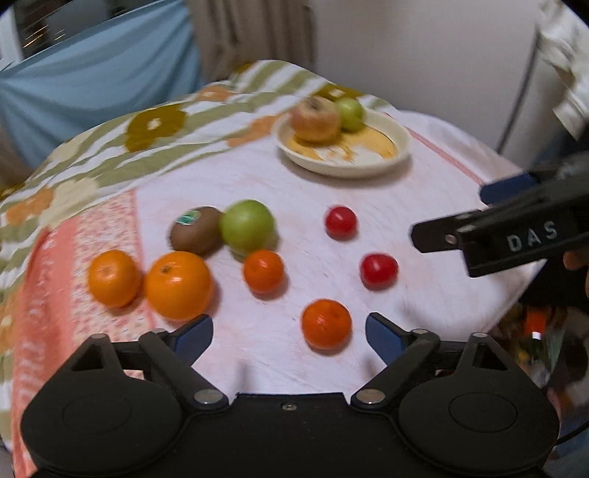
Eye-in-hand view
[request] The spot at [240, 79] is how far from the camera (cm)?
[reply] 108.1 centimetres
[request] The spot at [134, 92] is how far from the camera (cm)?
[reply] 110.6 centimetres
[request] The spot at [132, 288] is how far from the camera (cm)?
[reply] 23.3 centimetres
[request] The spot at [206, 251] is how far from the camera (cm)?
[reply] 27.7 centimetres
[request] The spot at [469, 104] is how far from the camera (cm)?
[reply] 72.5 centimetres
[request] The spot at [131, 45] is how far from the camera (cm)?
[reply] 91.3 centimetres
